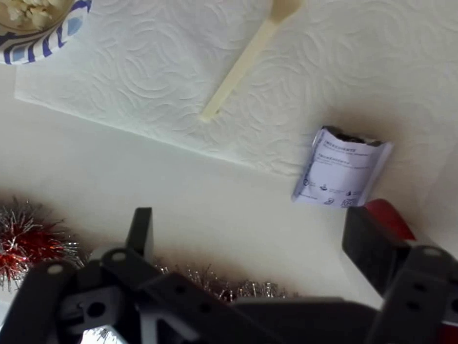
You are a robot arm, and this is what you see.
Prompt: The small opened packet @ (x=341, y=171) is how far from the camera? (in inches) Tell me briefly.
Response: In camera coordinates, the small opened packet @ (x=341, y=171) has a depth of 11.3 inches.

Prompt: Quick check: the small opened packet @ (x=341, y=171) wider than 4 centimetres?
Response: Yes.

